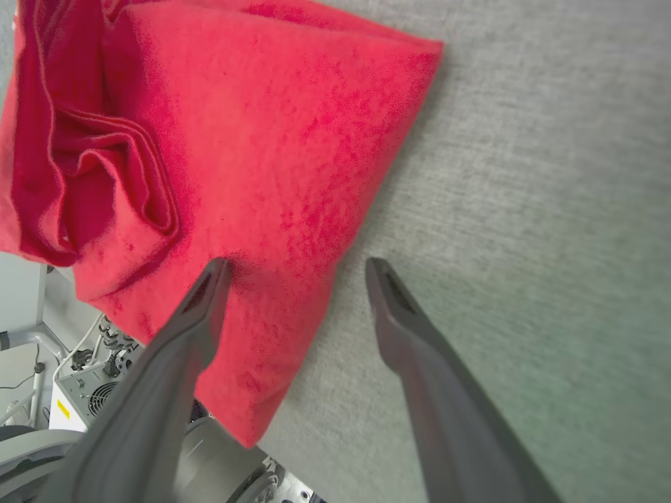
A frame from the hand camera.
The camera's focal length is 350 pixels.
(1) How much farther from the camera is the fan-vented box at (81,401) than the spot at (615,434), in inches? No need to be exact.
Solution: 24 inches.
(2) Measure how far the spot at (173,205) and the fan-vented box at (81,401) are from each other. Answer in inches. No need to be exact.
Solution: 33 inches.
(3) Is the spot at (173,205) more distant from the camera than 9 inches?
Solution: No.
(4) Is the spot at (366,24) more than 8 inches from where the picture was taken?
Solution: No.
